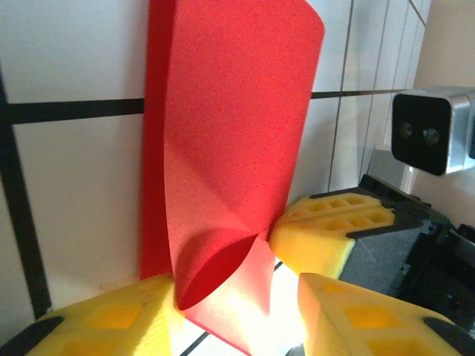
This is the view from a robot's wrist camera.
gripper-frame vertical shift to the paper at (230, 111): up by 4.7 centimetres
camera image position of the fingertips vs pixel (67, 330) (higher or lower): higher
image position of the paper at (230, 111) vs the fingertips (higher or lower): higher
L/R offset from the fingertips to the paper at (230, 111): left by 0.4 centimetres
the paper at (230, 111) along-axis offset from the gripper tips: 3.7 centimetres
